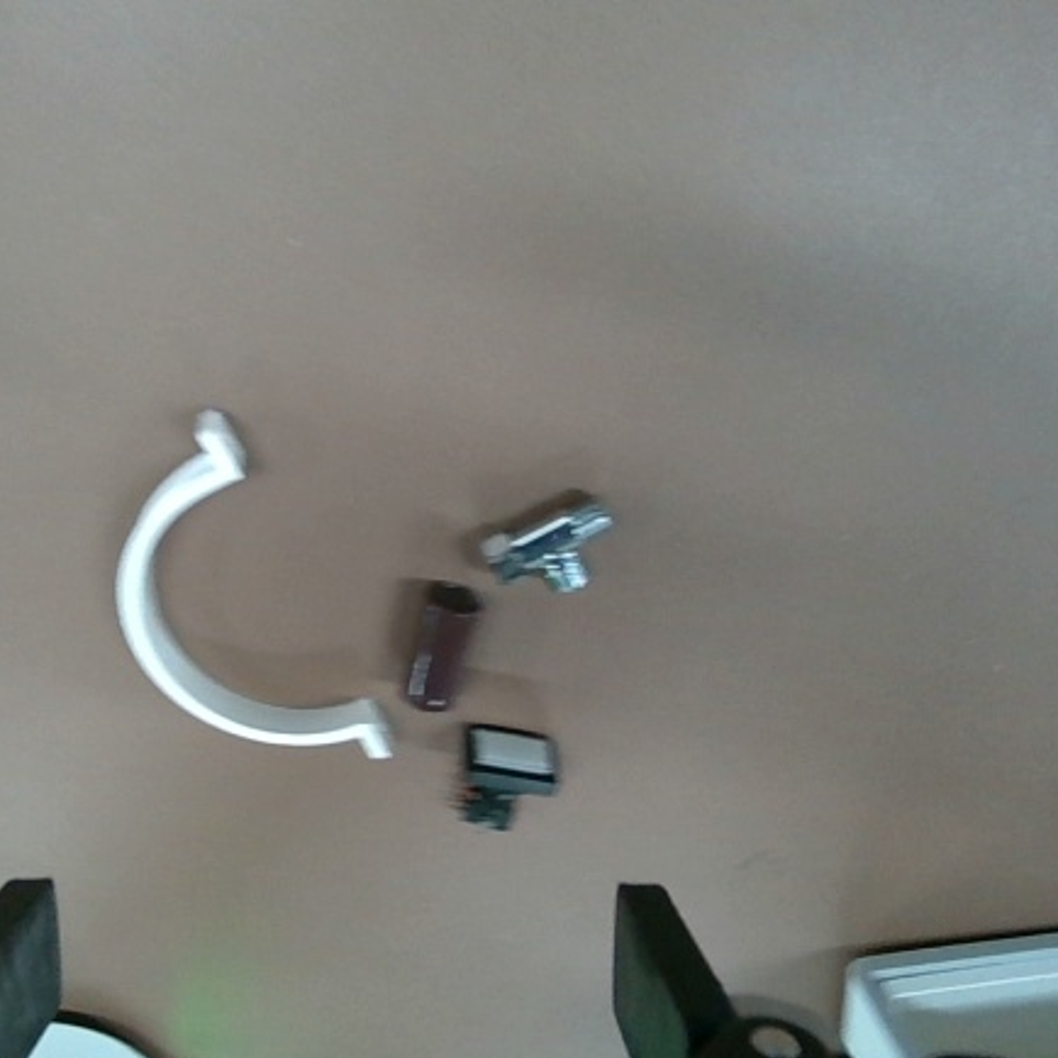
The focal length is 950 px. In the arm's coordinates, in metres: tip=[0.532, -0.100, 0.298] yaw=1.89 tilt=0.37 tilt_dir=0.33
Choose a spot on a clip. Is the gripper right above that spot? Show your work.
Clip: at (179, 652)
Spot straight below the gripper: (365, 423)
Offset right in the picture: about -0.101 m
Offset up in the picture: about -0.121 m
Picture right, in the arm's axes = (cos(yaw), sin(yaw)) = (cos(1.89), sin(1.89)) = (-0.314, 0.949)
Picture up, in the arm's axes = (-sin(yaw), cos(yaw)) = (-0.949, -0.314)
Move = offset right * picture right + offset up * picture up = -0.101 * (-0.314, 0.949) + (-0.121) * (-0.949, -0.314) = (0.147, -0.058) m
New position = tip + move = (0.532, -0.100) + (0.147, -0.058) = (0.679, -0.158) m
Distance to move = sqrt(0.147^2 + (-0.058)^2) = 0.158 m
Lined up (within 0.02 m)? 0.158 >= 0.02, so no
